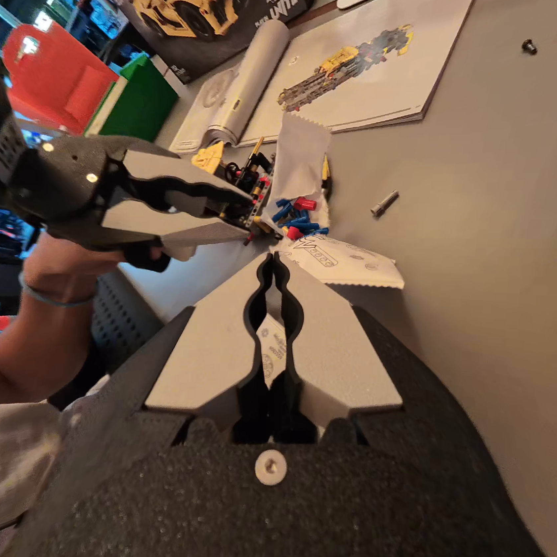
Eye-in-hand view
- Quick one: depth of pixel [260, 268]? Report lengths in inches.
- Approximately 5 in.
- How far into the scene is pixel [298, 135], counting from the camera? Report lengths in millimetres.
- Approximately 189 mm.
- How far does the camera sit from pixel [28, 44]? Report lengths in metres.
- Approximately 0.89 m.
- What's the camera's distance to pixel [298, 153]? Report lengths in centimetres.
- Approximately 19 cm.
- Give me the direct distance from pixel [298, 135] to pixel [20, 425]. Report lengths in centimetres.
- Approximately 43 cm.
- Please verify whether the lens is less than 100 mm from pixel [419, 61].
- No.
